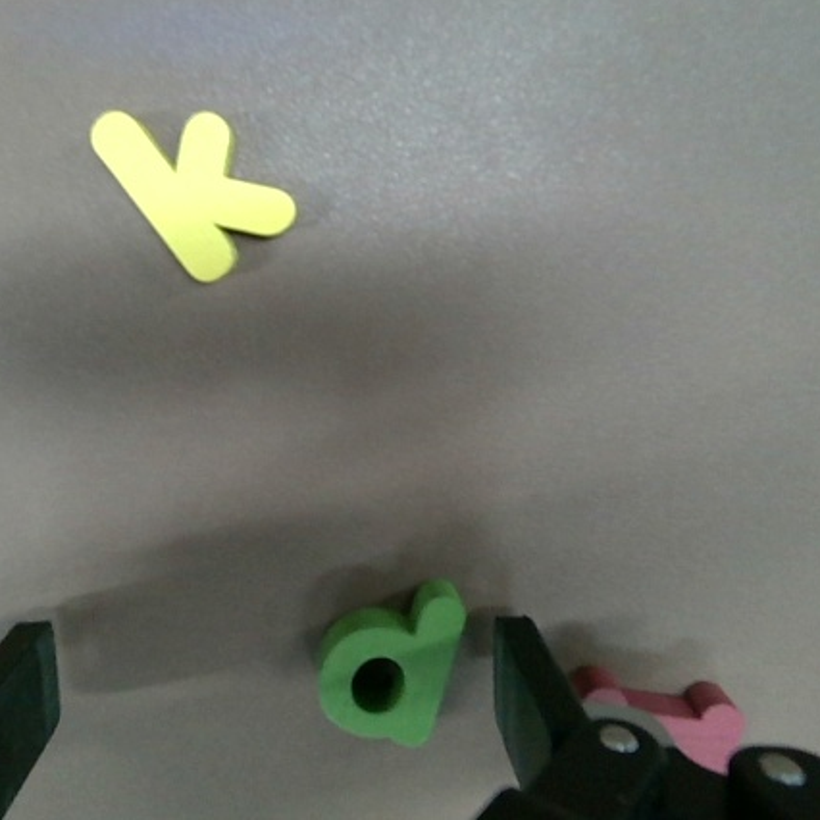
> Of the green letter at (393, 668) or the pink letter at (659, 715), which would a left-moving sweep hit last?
the green letter
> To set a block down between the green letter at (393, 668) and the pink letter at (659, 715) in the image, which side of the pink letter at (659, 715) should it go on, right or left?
left
